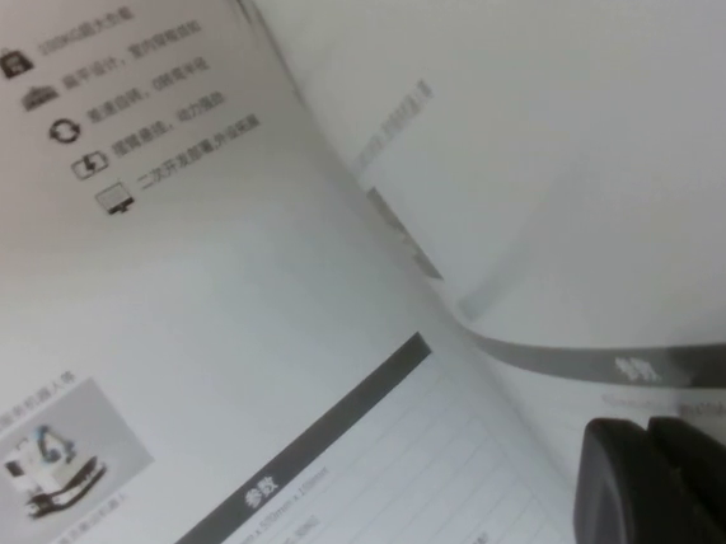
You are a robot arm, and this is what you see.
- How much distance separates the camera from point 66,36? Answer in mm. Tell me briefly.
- The camera is 208 mm from point 66,36.
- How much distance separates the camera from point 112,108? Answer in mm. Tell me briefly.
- The camera is 208 mm from point 112,108.
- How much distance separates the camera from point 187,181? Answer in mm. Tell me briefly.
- The camera is 212 mm from point 187,181.
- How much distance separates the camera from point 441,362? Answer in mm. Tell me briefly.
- The camera is 237 mm from point 441,362.
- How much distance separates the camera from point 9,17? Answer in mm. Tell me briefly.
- The camera is 202 mm from point 9,17.
